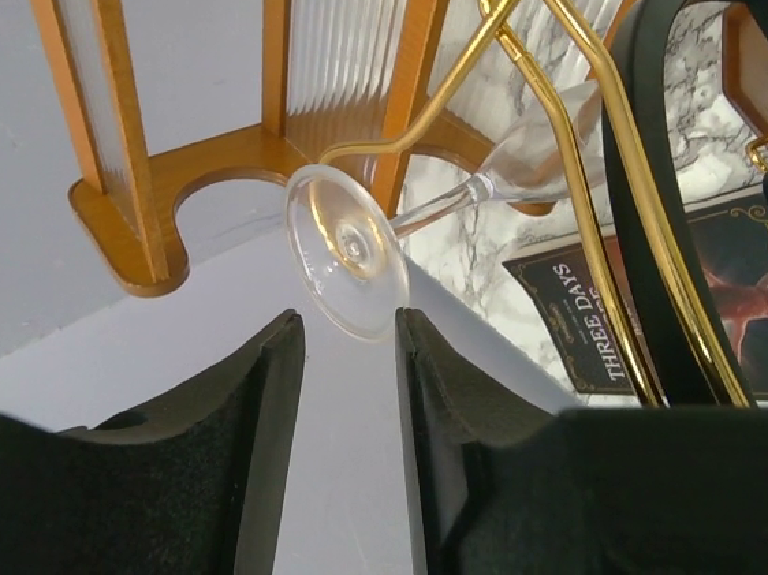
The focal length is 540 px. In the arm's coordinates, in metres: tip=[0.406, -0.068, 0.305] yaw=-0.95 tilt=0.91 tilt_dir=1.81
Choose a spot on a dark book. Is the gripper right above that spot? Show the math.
Dark book: pixel (755, 267)
Where the gripper would land: (735, 114)
Offset right in the image ≈ 0.039 m
Offset up in the image ≈ -0.085 m
Image right, in the arm's axes = (cos(yaw), sin(yaw)) = (cos(-0.95), sin(-0.95)) = (0.582, -0.813)
Image up, in the arm's axes = (-sin(yaw), cos(yaw)) = (0.813, 0.582)
Move = offset right × image right + offset up × image up = 0.039 × (0.582, -0.813) + (-0.085) × (0.813, 0.582) = (-0.046, -0.081) m
Goal = tip + move = (0.406, -0.068) + (-0.046, -0.081) = (0.360, -0.149) m
Length of the move = √((-0.046)² + (-0.081)²) = 0.093 m
Lined up (within 0.02 m)? 0.093 ≥ 0.02, so no
